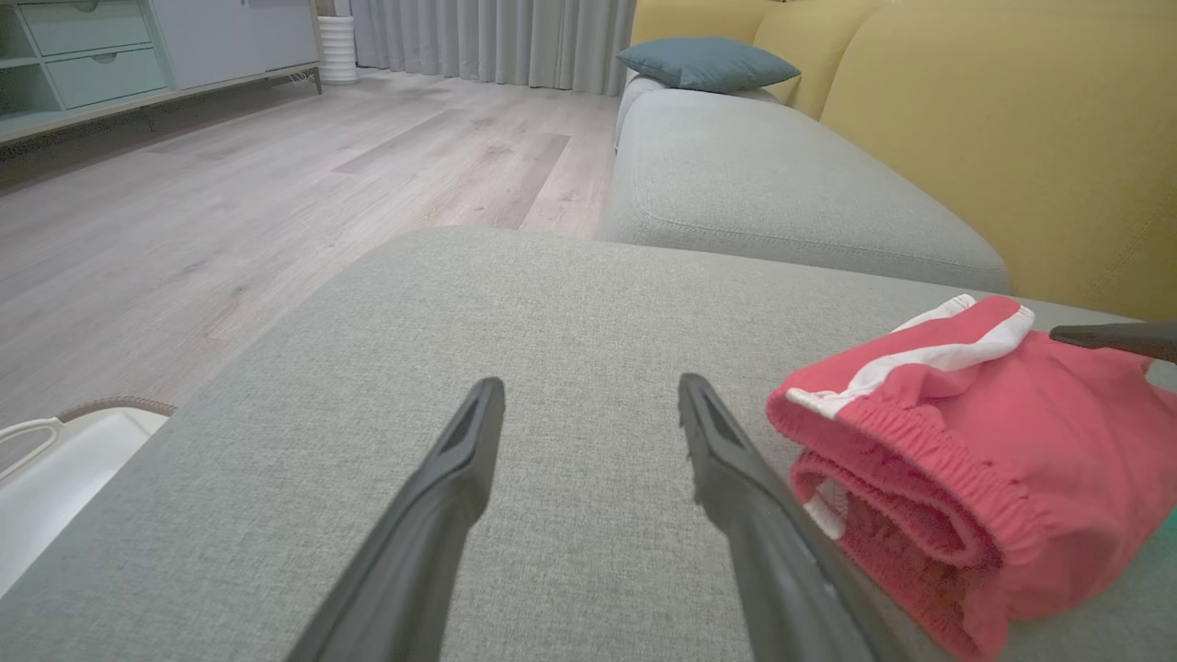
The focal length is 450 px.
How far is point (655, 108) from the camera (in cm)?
112.4
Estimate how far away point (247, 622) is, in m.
0.156
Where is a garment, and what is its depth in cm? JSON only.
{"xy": [987, 545], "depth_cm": 13.4}
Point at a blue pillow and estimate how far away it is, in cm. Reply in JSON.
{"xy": [721, 65], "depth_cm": 144.1}
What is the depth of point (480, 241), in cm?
41.6
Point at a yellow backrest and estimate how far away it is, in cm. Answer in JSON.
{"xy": [1007, 99], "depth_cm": 68.5}
